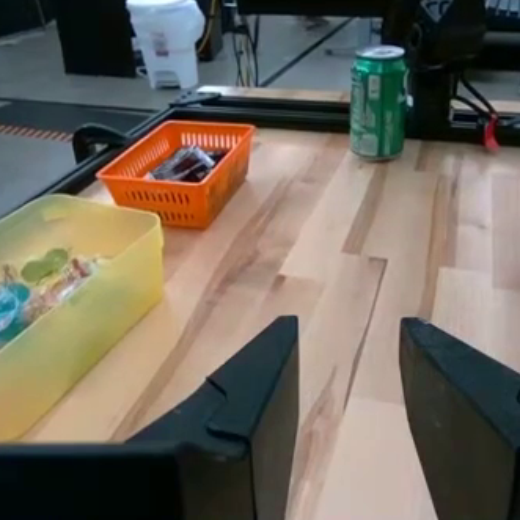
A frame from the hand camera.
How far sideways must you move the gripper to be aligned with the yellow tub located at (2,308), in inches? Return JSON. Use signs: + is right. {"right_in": -8.6}
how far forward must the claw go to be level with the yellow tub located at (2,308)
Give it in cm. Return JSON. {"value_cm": 21.7}
